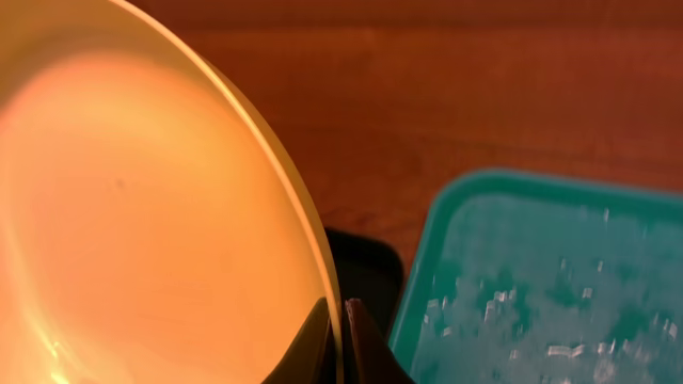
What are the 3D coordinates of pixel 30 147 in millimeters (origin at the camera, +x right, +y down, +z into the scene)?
(-109, -15, 121)

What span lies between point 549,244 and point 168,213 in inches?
9.42

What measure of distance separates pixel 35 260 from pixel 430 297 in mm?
216

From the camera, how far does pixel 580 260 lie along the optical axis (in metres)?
0.227

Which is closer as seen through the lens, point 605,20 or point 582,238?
point 582,238

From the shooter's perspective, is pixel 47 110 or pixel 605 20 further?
pixel 605 20

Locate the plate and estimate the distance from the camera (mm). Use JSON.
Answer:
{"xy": [139, 213], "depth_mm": 113}

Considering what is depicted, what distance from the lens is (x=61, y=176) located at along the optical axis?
11.9 centimetres

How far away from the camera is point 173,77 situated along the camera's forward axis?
0.321 feet

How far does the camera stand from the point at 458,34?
1.218 ft

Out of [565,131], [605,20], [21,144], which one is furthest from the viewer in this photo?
[605,20]

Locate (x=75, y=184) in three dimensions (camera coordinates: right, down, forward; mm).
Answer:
(-91, -2, 118)

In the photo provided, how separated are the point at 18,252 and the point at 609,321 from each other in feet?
0.997

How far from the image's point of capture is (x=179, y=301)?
113 mm

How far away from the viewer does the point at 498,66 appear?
334mm

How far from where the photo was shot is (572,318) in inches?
8.35

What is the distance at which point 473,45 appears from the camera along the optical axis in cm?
35.8

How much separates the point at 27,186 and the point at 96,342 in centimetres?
6.4
